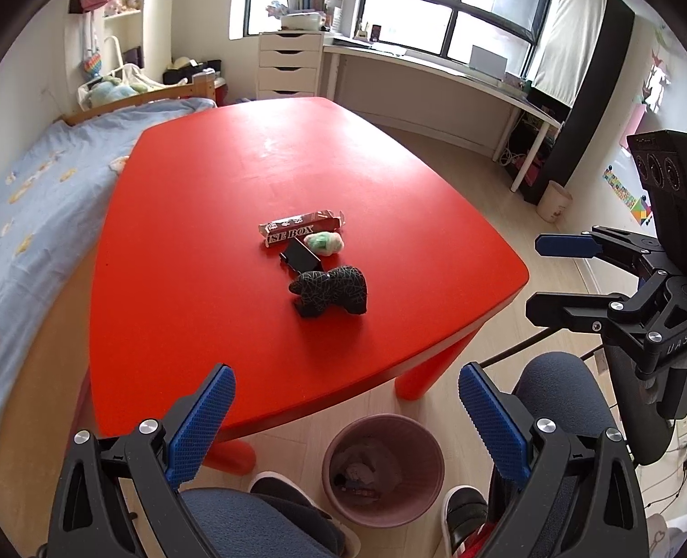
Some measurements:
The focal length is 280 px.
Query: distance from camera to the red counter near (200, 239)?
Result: 278 mm
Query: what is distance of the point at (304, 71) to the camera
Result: 1162 mm
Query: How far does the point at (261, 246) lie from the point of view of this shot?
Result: 281 mm
